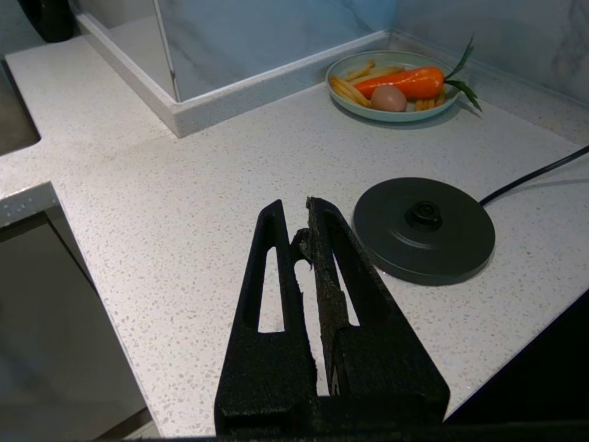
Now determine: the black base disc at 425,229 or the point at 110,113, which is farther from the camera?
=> point at 110,113
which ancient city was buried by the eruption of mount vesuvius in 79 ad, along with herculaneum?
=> pompeii
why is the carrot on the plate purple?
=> it isn't purple, the carrot is orange with green leaves.
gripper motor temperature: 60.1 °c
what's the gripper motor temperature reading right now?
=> the gripper motor is reading 60.1 °c.
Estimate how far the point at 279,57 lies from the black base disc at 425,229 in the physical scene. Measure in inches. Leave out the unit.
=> 13.4
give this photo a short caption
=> gripper over a kitchen counter
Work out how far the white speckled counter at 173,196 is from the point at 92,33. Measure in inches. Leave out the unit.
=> 18.2
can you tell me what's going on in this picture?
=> a black gripper is held over a speckled white counter with a round dark base with a cord and a plate holding a carrot, an egg and some fry-like pieces.
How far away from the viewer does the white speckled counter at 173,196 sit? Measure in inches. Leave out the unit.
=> 17.6
